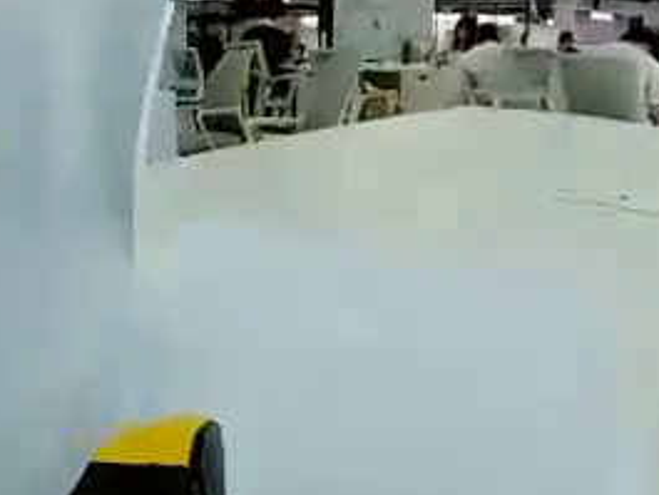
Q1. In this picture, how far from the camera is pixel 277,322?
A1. Estimated at 0.259 metres.

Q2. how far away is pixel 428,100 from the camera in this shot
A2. About 3.512 metres from the camera.

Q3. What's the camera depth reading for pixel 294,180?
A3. Around 0.530 metres.

